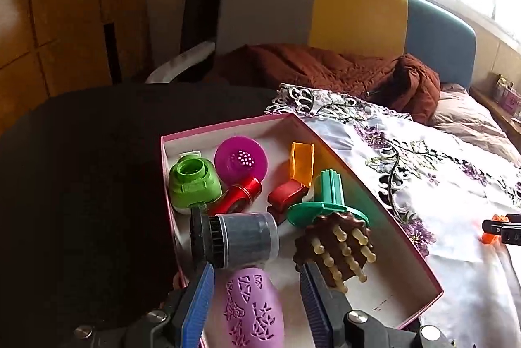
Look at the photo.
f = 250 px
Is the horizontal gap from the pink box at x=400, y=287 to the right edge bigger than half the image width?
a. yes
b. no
b. no

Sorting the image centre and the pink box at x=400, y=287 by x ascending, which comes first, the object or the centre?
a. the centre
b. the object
a. the centre

